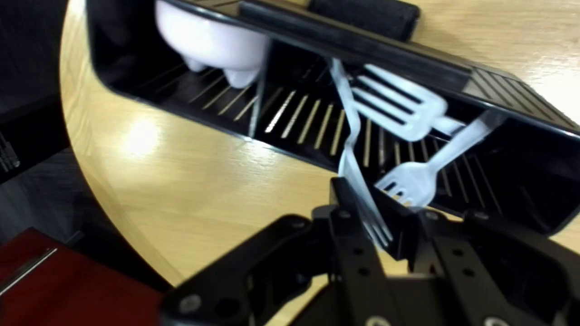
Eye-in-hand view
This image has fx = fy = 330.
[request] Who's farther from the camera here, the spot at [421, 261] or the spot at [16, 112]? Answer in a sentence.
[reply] The spot at [16, 112] is further.
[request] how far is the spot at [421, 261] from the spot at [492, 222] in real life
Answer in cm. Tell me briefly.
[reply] About 4.3 cm apart.
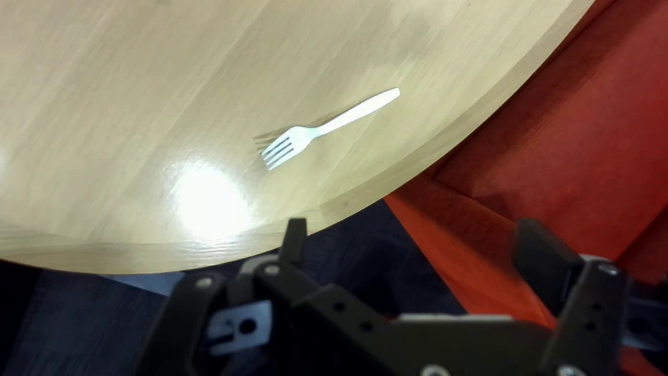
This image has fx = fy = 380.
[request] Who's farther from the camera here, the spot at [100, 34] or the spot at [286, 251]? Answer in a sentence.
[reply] The spot at [100, 34] is further.
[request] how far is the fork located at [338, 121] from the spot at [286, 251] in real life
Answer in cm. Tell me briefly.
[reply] About 26.8 cm apart.
